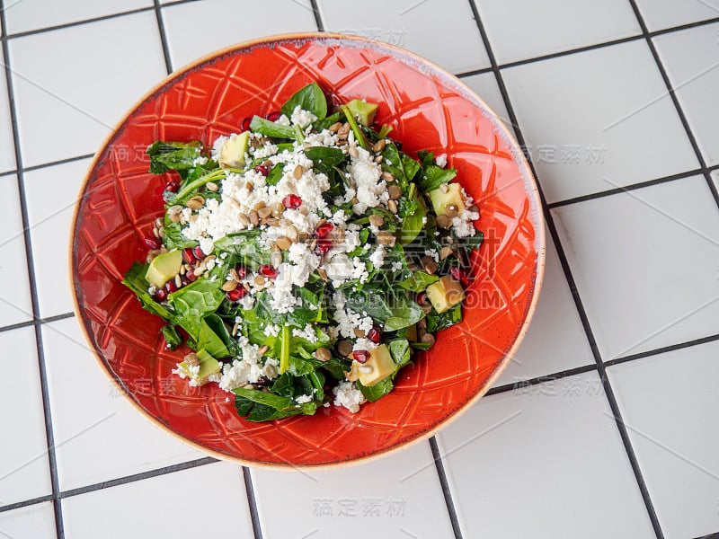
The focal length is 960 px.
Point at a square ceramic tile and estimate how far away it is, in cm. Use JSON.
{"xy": [598, 119], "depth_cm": 59.4}
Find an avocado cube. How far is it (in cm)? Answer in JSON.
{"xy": [204, 368], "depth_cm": 50.2}
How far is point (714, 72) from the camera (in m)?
0.602
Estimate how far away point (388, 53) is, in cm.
52.2
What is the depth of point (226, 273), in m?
0.498
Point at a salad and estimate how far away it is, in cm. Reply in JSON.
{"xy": [304, 258], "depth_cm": 47.6}
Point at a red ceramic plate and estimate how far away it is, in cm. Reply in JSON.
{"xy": [222, 113], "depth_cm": 53.8}
